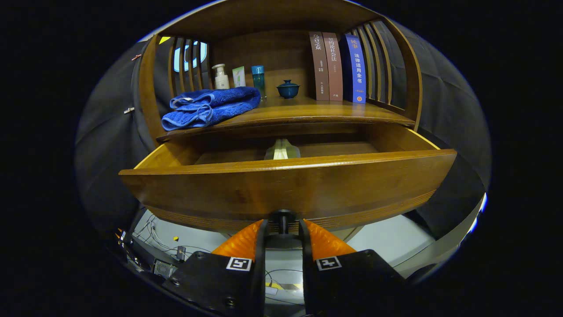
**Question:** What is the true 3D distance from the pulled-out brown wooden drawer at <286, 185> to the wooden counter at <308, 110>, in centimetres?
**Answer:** 17.9 cm

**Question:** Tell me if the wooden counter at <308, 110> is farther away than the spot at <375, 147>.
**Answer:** no

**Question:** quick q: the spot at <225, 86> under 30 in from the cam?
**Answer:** yes

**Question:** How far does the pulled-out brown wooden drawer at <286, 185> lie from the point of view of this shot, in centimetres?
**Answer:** 11.6 cm

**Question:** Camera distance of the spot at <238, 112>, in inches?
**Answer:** 9.6 in

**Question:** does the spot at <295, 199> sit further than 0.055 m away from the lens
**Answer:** yes

